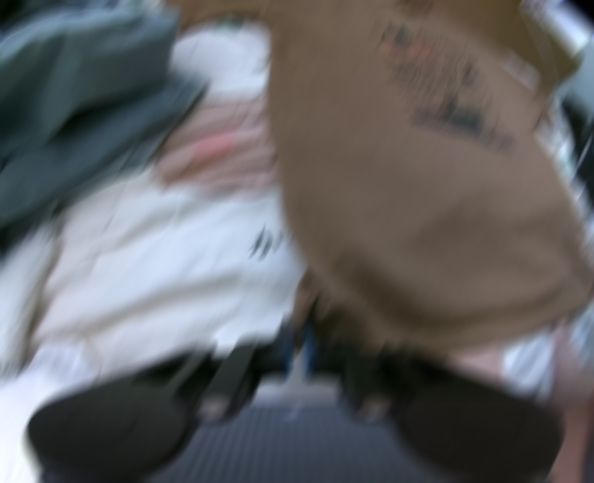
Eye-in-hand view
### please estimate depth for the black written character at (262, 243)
around 19.2cm

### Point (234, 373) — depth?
around 7.4cm

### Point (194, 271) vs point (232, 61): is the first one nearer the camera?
yes

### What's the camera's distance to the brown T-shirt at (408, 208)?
around 21.4cm

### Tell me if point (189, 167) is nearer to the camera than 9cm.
no

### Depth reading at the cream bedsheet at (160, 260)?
around 17.1cm

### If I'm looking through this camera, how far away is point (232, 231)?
around 18.9cm

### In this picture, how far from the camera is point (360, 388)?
around 6.6cm

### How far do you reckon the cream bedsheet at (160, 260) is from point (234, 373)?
around 12.6cm

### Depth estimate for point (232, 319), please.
around 18.0cm

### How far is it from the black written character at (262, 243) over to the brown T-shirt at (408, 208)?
around 12.2cm

